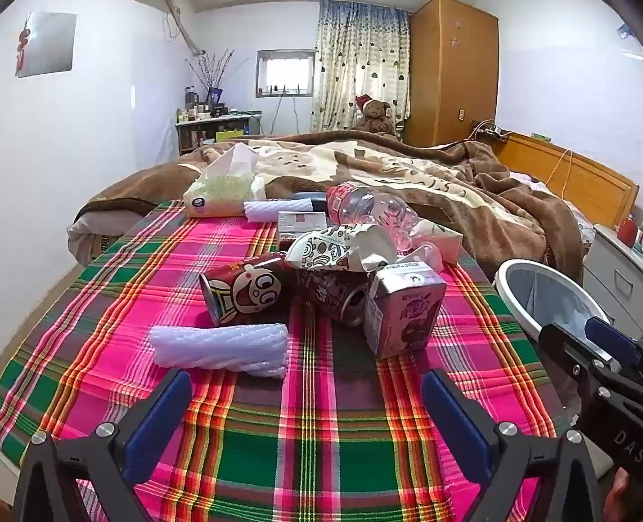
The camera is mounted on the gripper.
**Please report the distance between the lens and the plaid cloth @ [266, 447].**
143 millimeters.

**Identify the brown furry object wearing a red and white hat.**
It is a teddy bear.

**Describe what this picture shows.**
Two robot grippers with blue pads reach toward a table covered in a colorful plaid cloth and scattered with cups, packaging and a plastic bottle, with a bed, a wardrobe and a teddy bear in the room behind it.

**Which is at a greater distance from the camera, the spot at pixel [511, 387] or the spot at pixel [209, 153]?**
The spot at pixel [209, 153].

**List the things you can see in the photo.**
In view are a plaid tablecloth, a clear plastic bottle, paper cups, a small carton, a tissue pack, rolls of plastic wrap, a trash bin, a bed with a brown blanket, a teddy bear, a wardrobe, curtains, a window and robot grippers.

